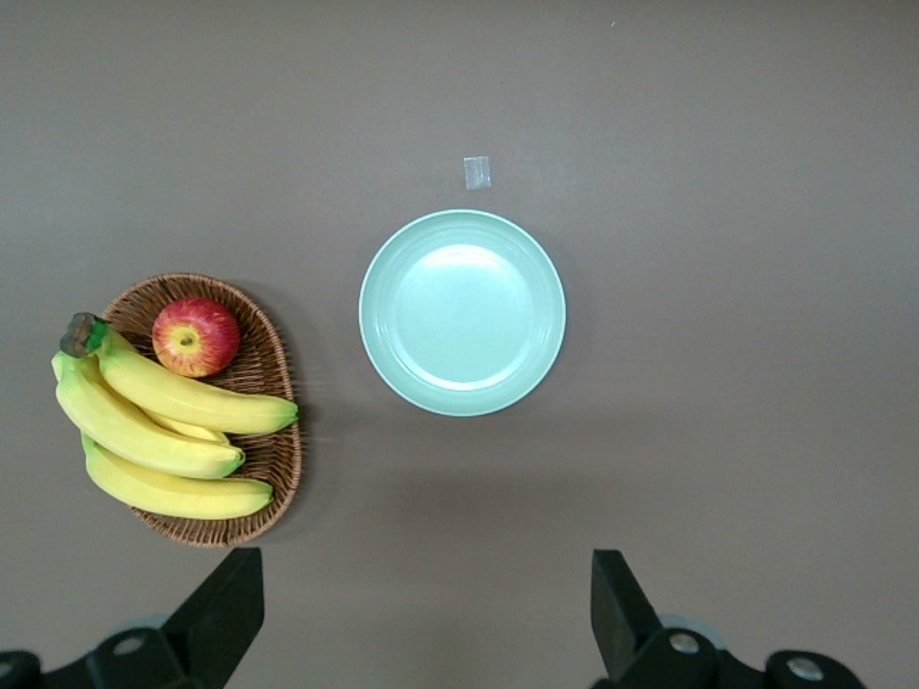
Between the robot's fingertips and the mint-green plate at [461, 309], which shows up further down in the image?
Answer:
In the image, the robot's fingertips appear further down.
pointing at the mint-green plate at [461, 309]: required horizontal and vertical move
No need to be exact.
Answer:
Right by 1 centimeter, then up by 7 centimeters.
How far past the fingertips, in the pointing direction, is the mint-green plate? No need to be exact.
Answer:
39 centimeters.
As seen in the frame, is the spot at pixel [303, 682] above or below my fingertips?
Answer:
The spot at pixel [303, 682] appears below the fingertips in the frame.
